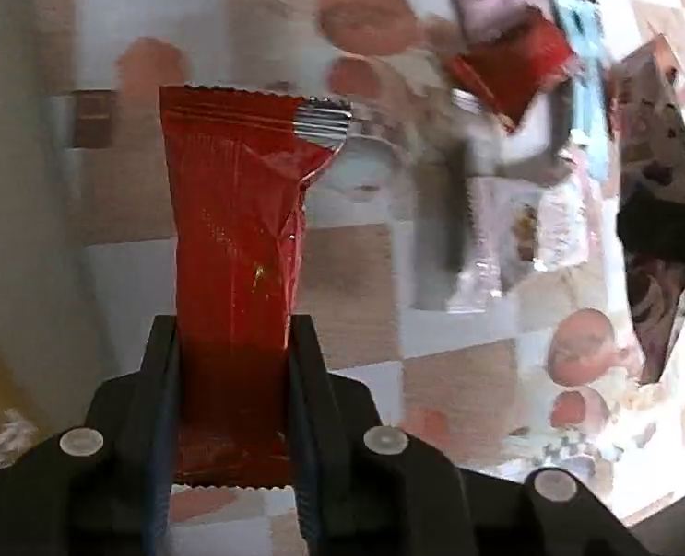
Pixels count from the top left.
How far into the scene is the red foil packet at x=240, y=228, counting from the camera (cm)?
Approx. 10.1 centimeters.
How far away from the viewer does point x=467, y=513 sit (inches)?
Approx. 2.8 inches.
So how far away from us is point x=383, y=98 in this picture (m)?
Approx. 0.256 meters.
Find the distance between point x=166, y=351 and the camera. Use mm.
Approx. 100 millimeters.
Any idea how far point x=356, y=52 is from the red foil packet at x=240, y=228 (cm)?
Approx. 18.0 centimeters.
